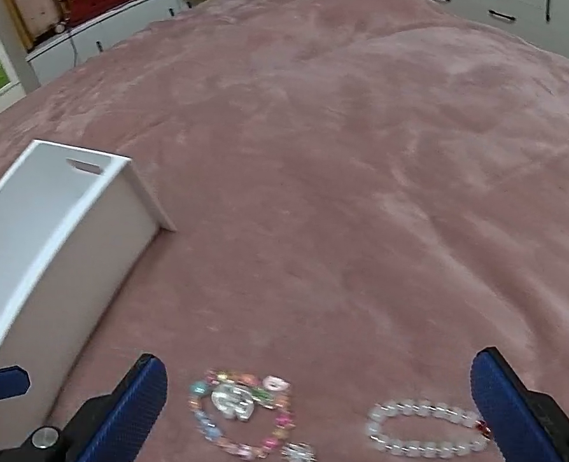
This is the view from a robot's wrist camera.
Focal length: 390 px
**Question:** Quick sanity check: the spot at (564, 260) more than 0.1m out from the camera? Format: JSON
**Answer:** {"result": true}

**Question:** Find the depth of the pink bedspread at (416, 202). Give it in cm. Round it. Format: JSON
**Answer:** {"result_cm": 33}

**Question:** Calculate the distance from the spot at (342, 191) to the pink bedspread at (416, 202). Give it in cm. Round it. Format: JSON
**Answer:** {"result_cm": 7}

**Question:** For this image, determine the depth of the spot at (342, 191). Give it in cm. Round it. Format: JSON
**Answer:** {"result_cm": 36}

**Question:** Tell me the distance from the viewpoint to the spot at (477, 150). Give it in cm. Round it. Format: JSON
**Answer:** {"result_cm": 36}

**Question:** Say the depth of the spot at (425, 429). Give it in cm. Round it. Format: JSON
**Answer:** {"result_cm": 21}

